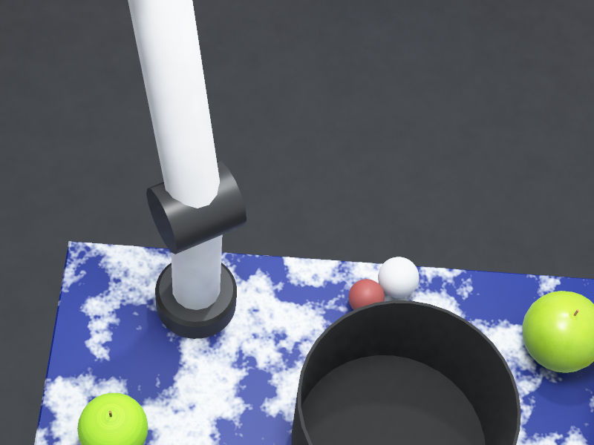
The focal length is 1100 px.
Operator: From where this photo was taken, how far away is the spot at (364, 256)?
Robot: It's about 6.6 ft away.
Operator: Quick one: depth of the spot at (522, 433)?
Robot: Around 3.6 ft.
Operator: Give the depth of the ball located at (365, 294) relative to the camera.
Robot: 3.7 ft from the camera.
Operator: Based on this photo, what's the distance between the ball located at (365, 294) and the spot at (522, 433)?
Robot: About 0.7 ft apart.
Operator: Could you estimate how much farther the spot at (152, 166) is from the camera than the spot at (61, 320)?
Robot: by 3.2 ft
